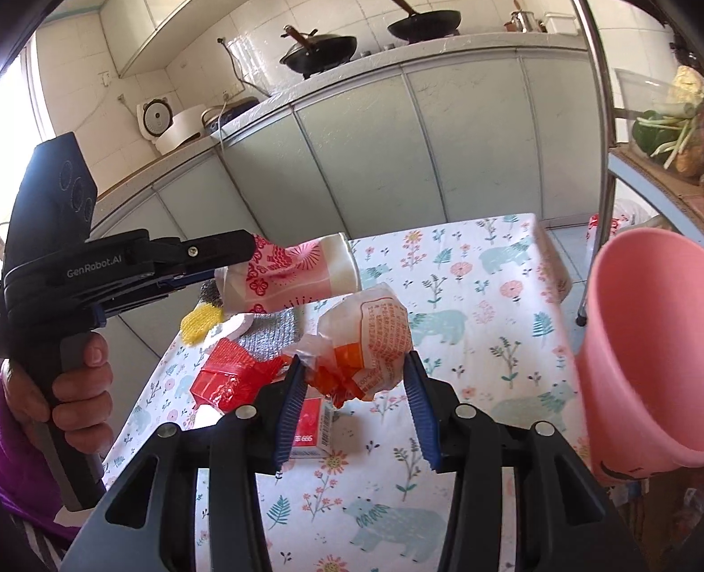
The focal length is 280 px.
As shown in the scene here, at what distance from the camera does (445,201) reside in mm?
936

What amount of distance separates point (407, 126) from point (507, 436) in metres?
0.92

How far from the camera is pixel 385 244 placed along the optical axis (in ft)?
1.09

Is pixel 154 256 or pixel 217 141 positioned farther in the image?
pixel 217 141

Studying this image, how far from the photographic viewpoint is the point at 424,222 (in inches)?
39.82

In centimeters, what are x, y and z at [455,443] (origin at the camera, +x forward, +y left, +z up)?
(6.6, -3.0, -4.5)

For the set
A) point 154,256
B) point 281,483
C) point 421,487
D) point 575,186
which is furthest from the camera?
point 575,186

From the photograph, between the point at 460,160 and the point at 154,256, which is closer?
the point at 154,256

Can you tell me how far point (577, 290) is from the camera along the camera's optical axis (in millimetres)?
671

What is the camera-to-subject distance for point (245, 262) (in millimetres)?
151

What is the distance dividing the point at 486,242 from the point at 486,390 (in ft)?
0.56

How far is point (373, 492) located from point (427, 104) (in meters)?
0.94

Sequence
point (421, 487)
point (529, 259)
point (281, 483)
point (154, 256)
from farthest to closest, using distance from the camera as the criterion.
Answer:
point (529, 259) > point (281, 483) > point (421, 487) > point (154, 256)

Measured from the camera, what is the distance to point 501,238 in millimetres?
268

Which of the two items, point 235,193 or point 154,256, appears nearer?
point 154,256

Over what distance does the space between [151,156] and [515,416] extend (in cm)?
174.3

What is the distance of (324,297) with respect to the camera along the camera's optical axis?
16.4cm

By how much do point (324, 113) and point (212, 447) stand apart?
0.97 meters

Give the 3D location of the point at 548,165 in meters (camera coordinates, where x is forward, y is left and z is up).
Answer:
(0.727, -0.694, 0.429)

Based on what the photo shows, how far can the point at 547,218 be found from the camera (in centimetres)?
86.6

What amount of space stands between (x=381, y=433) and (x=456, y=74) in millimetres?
926

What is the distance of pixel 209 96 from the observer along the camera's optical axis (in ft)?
4.08

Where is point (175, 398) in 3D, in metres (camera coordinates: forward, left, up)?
(0.275, 0.223, -0.141)
